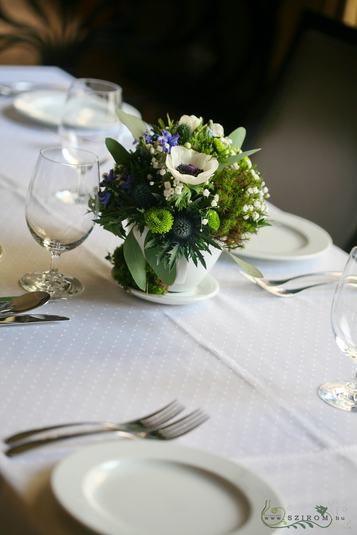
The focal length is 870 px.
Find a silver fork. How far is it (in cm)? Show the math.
Position in the image: (154, 434)
Opposite edges: (4, 452), (208, 417)
Apparent size = sqrt((208 - 4)^2 + (452 - 417)^2) = 207 px
Physical size ≈ 19.7 cm
Depth = focal length * physical size / apparent size = 870 * 19.7 / 207 = 82.8 cm
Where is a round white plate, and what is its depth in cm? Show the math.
Position in the image: (49, 105)
Opposite edges: (13, 104), (138, 112)
Apparent size = sqrt((138 - 13)^2 + (112 - 104)^2) = 125 px
Physical size ≈ 23.8 cm
Depth = focal length * physical size / apparent size = 870 * 23.8 / 125 = 165.6 cm
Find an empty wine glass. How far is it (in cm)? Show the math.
Position in the image: (60, 212)
Opposite edges: (50, 295), (70, 148)
Apparent size = sqrt((70 - 50)^2 + (295 - 148)^2) = 148 px
Physical size ≈ 16.7 cm
Depth = focal length * physical size / apparent size = 870 * 16.7 / 148 = 98.2 cm
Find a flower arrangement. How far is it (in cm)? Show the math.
Position in the image: (179, 198)
Opposite edges: (113, 271), (243, 129)
Apparent size = sqrt((243 - 113)^2 + (271 - 129)^2) = 193 px
Physical size ≈ 22.0 cm
Depth = focal length * physical size / apparent size = 870 * 22.0 / 193 = 99.2 cm
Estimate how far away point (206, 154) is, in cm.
97.5
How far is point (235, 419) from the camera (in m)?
0.878
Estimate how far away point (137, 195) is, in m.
0.982
